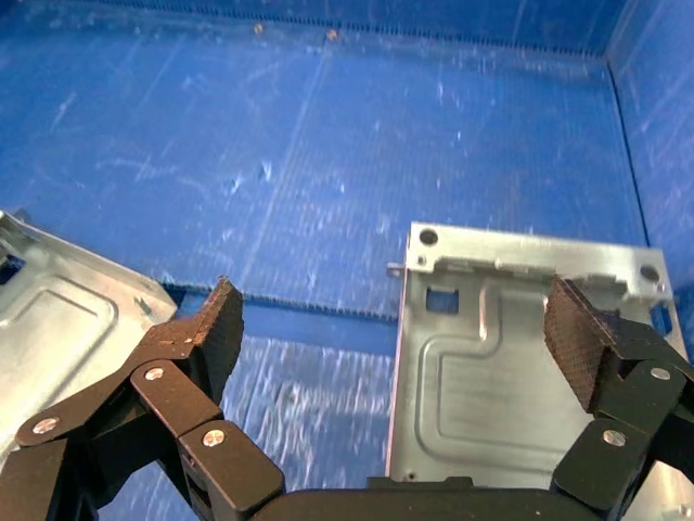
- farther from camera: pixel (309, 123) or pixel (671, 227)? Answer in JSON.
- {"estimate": "pixel (309, 123)"}
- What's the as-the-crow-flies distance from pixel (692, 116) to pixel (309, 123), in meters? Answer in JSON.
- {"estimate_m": 0.239}
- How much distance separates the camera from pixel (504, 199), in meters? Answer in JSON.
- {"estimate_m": 0.298}
